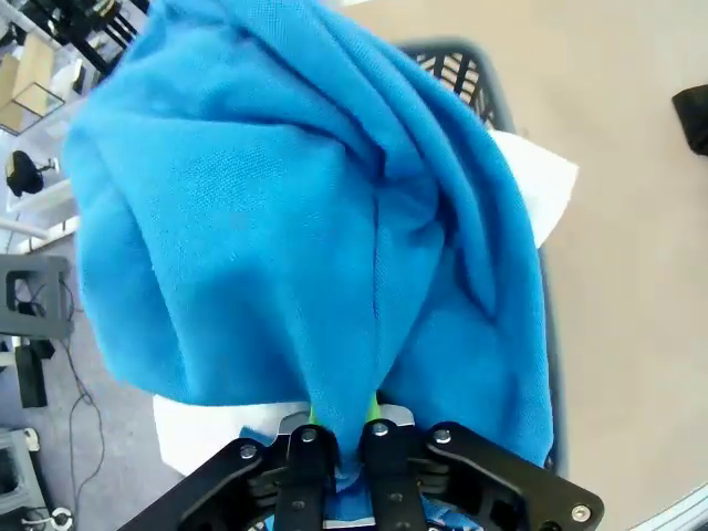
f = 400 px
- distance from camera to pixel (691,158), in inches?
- That's 11.6 in.
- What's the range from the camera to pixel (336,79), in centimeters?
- The camera is 10.8 cm from pixel (336,79).
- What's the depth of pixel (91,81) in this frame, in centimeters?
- Its depth is about 142.6 cm.
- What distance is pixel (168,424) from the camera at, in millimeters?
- That's 193 mm.
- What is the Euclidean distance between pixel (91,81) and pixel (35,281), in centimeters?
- Close to 94.3 cm.
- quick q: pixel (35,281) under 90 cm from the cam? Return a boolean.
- False
